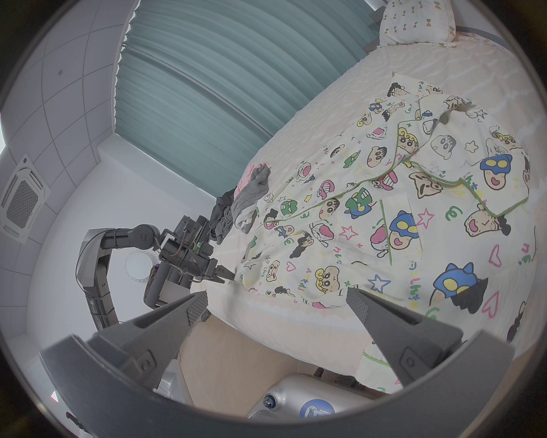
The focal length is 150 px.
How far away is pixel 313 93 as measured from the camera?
1.133 metres

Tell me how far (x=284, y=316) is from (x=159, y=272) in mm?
2322

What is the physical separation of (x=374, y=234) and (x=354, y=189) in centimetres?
9.2

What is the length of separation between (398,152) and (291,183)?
0.284 metres

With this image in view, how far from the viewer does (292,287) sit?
238 millimetres

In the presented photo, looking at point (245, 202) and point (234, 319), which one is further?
point (245, 202)

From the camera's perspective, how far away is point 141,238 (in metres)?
0.260

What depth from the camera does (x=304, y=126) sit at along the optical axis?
0.708 meters

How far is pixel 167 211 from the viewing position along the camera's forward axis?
7.268ft

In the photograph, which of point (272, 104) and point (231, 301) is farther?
point (272, 104)

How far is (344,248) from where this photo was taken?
0.190m

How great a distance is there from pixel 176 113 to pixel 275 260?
2244mm

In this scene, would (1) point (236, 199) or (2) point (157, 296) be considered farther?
(2) point (157, 296)

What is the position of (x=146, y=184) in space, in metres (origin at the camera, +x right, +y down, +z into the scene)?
(-2.208, -0.612, 2.026)

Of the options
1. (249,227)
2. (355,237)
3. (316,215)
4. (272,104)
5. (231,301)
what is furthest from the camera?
(272,104)

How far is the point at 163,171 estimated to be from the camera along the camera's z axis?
222.9cm

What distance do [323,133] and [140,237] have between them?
0.608 meters

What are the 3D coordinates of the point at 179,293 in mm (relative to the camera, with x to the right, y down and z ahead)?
(-1524, 1196, 1975)

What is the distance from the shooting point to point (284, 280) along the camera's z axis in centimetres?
26.3

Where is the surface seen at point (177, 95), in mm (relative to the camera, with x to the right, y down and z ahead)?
(-1153, -1485, 1246)

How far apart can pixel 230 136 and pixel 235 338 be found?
212.2 centimetres

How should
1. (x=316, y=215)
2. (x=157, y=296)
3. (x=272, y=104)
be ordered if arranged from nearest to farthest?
(x=316, y=215)
(x=272, y=104)
(x=157, y=296)

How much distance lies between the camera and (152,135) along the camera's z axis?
171.9cm
